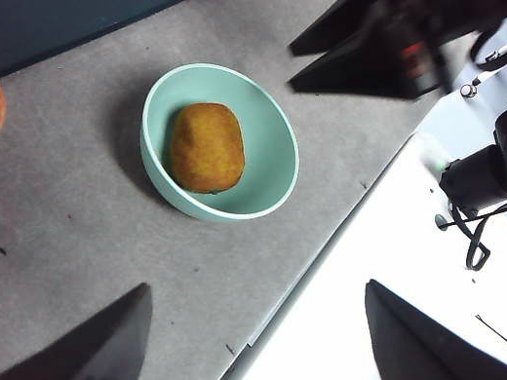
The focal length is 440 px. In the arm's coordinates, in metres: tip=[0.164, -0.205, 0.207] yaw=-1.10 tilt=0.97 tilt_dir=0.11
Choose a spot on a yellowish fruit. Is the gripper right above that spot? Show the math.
Yellowish fruit: at (207, 146)
Spot straight below the gripper: (118, 375)
Offset right in the picture ≈ 0.027 m
Offset up in the picture ≈ 0.146 m
Picture right, in the arm's axes = (cos(yaw), sin(yaw)) = (cos(-1.10), sin(-1.10)) = (0.454, -0.891)
Picture up, in the arm's axes = (-sin(yaw), cos(yaw)) = (0.891, 0.454)
Move = offset right × picture right + offset up × picture up = 0.027 × (0.454, -0.891) + 0.146 × (0.891, 0.454) = (0.142, 0.042) m
Target = tip + move = (0.164, -0.205) + (0.142, 0.042) = (0.306, -0.163) m
Length of the move = √(0.142² + 0.042²) = 0.148 m
Lined up (within 0.02 m)? 0.148 ≥ 0.02, so no
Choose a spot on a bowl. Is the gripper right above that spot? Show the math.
Bowl: at (272, 148)
Spot straight below the gripper: (118, 375)
Offset right in the picture ≈ 0.087 m
Offset up in the picture ≈ 0.171 m
Picture right, in the arm's axes = (cos(yaw), sin(yaw)) = (cos(-1.10), sin(-1.10)) = (0.454, -0.891)
Picture up, in the arm's axes = (-sin(yaw), cos(yaw)) = (0.891, 0.454)
Move = offset right × picture right + offset up × picture up = 0.087 × (0.454, -0.891) + 0.171 × (0.891, 0.454) = (0.192, 0.000) m
Target = tip + move = (0.164, -0.205) + (0.192, 0.000) = (0.356, -0.205) m
Length of the move = √(0.192² + 0.000²) = 0.192 m
Lined up (within 0.02 m)? 0.192 ≥ 0.02, so no
